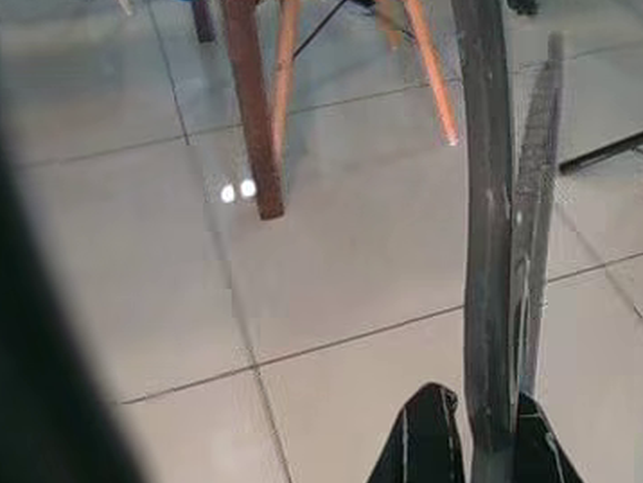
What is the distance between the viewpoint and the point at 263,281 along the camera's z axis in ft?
4.101

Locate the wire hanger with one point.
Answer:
[485,216]

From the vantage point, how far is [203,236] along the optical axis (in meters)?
1.339

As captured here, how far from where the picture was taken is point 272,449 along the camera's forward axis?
103.1 cm

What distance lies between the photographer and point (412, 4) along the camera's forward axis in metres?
1.315

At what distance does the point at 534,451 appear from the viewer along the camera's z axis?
0.273ft

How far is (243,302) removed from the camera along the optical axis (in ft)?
4.008

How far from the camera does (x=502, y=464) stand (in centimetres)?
8.1
